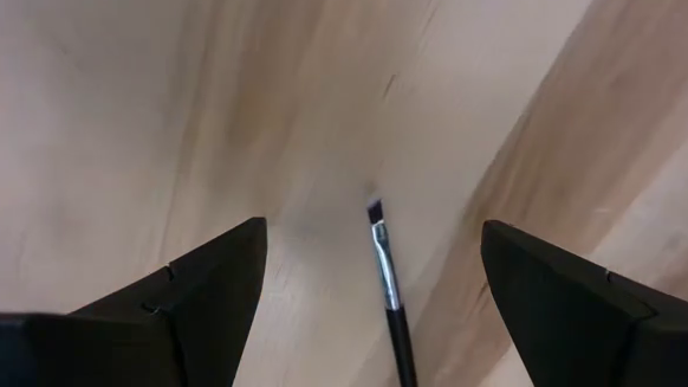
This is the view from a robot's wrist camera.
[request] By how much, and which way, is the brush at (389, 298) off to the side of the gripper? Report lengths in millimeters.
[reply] 5 mm to the right
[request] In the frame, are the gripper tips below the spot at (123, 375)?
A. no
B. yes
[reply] A.
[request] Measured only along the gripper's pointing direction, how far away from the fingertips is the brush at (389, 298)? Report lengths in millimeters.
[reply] 5 mm
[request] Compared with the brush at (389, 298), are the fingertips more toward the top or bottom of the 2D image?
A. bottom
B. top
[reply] B.
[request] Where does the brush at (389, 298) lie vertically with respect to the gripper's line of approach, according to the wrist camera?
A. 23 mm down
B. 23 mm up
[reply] A.
